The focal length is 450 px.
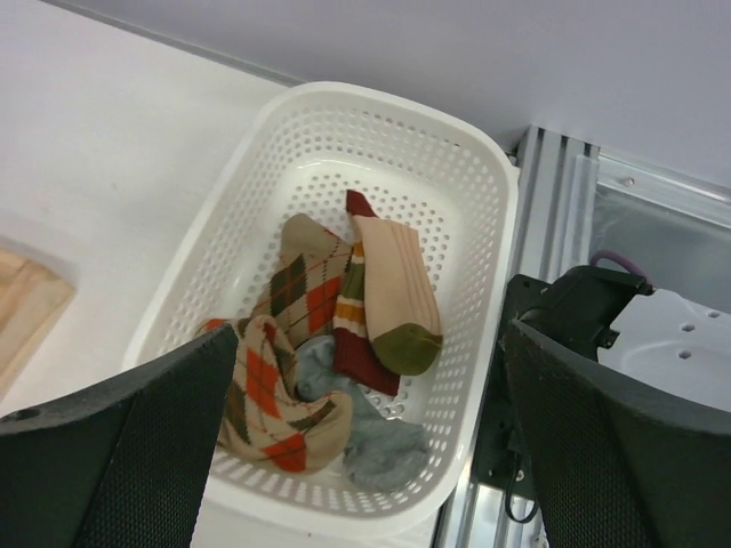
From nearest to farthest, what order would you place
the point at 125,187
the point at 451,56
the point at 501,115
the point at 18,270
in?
the point at 18,270 → the point at 125,187 → the point at 451,56 → the point at 501,115

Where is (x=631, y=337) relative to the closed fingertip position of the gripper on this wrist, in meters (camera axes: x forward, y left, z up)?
(0.111, -0.153, -0.017)

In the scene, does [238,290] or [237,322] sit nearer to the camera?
[237,322]

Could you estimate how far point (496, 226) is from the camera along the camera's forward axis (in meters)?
0.391

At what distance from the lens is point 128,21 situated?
1.918ft

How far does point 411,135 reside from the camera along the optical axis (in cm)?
43.6

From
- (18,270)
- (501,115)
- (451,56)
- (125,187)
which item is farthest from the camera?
(501,115)

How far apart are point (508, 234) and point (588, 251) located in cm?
15.9

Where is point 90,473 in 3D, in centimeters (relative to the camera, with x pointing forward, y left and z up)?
(7.4, 4.7, -3.3)

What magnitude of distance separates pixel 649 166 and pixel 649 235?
0.094 metres

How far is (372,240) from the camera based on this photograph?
401 mm

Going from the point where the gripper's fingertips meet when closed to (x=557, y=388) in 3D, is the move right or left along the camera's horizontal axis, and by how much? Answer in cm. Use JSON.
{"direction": "right", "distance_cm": 4.6}

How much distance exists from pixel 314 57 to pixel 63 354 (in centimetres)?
42.5

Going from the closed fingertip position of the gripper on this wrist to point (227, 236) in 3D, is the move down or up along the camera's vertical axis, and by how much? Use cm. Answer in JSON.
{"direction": "up", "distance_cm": 5.2}

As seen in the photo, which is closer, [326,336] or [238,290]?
[326,336]

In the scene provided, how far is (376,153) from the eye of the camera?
1.523 ft

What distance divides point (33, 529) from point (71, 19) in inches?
25.42

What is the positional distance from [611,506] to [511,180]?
344mm

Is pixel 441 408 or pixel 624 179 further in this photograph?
pixel 624 179

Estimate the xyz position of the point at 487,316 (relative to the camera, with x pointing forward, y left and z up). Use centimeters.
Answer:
(34.3, -8.8, -3.1)

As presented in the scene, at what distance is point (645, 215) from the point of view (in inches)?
20.10

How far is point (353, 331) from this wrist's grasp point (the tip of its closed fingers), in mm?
237

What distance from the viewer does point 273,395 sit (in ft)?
1.003

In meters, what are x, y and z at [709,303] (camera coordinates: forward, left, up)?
(0.475, -0.362, -0.029)

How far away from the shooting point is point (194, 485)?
0.377 ft

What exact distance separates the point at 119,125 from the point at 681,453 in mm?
546

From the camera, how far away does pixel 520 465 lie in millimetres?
372
